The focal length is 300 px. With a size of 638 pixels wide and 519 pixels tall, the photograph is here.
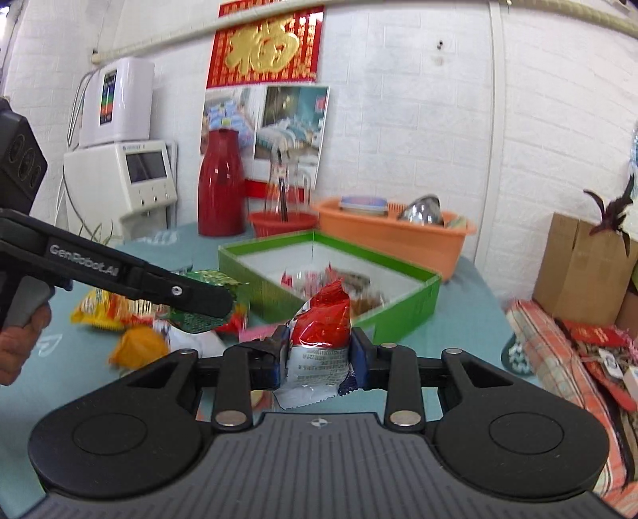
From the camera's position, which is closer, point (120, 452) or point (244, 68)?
point (120, 452)

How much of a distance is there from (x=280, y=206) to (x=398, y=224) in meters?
0.37

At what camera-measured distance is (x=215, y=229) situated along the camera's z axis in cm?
75.0

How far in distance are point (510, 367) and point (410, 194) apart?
1.708 ft

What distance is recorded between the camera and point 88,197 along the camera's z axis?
2.419 ft

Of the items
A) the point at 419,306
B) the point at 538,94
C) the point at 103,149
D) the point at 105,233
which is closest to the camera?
the point at 419,306

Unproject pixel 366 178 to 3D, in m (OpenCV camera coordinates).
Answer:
(0.117, -0.211, 0.743)

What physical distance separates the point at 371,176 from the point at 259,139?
0.32 m

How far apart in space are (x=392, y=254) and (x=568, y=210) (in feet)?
1.86

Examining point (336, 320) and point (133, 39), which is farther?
point (133, 39)

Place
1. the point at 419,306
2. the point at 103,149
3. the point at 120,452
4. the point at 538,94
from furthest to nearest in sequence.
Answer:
1. the point at 103,149
2. the point at 538,94
3. the point at 419,306
4. the point at 120,452

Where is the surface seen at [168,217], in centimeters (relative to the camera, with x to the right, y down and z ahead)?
(-53.2, -14.9, 93.3)

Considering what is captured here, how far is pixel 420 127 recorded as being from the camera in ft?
2.18

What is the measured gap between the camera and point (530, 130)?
0.57 metres

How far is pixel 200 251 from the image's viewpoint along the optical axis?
638 millimetres

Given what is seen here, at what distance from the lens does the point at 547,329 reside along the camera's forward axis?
51.1cm

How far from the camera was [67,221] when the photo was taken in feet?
2.71

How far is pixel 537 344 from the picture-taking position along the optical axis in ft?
1.59

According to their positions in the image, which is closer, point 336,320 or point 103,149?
point 336,320

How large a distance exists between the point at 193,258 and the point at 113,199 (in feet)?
1.30

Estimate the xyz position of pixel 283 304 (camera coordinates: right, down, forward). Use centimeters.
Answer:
(-4.3, 5.1, 33.5)

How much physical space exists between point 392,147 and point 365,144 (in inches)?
2.68

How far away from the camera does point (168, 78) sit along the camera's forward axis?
79.2 cm
